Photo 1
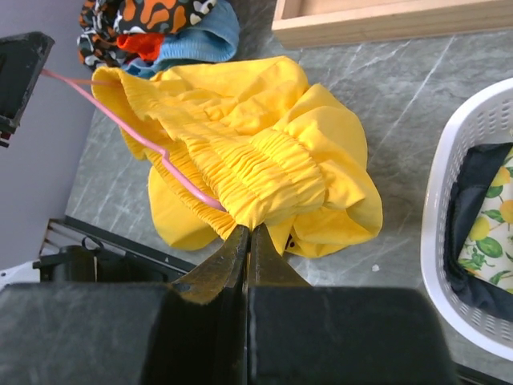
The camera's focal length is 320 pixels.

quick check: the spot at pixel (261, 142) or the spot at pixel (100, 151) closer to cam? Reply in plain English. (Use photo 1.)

Of the spot at pixel (261, 142) and the spot at pixel (100, 151), the one in front from the camera's view is the spot at pixel (261, 142).

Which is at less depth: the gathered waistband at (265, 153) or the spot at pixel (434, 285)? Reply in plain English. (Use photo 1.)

Of the gathered waistband at (265, 153) and the spot at pixel (434, 285), the shallower in depth is the gathered waistband at (265, 153).

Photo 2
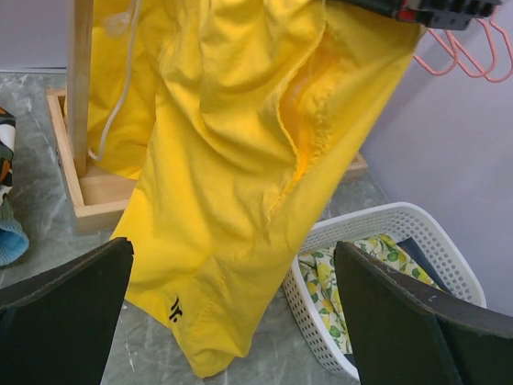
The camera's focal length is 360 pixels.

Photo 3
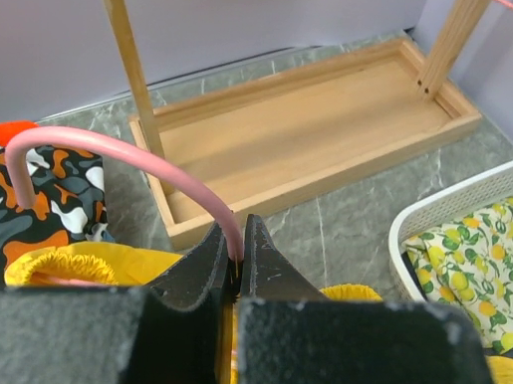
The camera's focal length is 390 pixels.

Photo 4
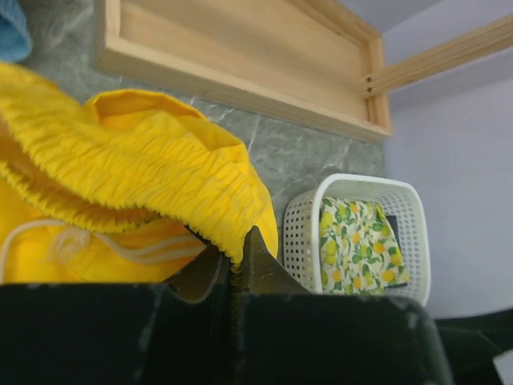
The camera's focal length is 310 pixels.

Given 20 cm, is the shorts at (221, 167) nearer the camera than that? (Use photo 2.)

no

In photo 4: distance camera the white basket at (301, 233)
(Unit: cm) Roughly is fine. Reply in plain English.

Measured from the camera, the white basket at (301, 233) is 44 cm away.

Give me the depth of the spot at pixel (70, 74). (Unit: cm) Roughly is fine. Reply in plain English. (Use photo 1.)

The range from the camera to the spot at pixel (70, 74) is 71 cm.

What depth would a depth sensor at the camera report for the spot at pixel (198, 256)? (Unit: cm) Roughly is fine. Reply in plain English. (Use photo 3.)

The distance between the lens and the spot at pixel (198, 256) is 10 cm.

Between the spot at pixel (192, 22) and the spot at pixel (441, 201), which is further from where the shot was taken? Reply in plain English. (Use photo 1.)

Between the spot at pixel (441, 201) and the spot at pixel (192, 22), the greater distance from the camera belongs to the spot at pixel (192, 22).

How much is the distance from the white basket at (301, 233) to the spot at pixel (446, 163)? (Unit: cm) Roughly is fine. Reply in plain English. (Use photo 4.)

The estimated distance from the spot at pixel (446, 163) to the white basket at (301, 233) is 44 cm.

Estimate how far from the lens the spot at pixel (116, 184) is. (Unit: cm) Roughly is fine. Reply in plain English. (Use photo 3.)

The spot at pixel (116, 184) is at a depth of 63 cm.

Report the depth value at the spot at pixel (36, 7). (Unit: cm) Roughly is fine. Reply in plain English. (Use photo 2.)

Judging by eye, the spot at pixel (36, 7) is 56 cm from the camera.

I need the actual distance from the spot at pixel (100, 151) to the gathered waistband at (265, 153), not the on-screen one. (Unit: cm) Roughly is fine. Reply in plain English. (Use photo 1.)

The estimated distance from the gathered waistband at (265, 153) to the spot at pixel (100, 151) is 64 cm.

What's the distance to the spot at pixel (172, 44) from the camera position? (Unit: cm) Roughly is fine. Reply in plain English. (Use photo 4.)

The spot at pixel (172, 44) is at a depth of 39 cm.

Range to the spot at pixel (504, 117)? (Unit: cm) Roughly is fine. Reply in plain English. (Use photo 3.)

Measured from the camera, the spot at pixel (504, 117) is 75 cm away.

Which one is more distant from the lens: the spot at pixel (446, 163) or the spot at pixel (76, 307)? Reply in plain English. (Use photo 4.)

When the spot at pixel (446, 163) and the spot at pixel (76, 307) are compared by camera distance, the farther is the spot at pixel (446, 163).

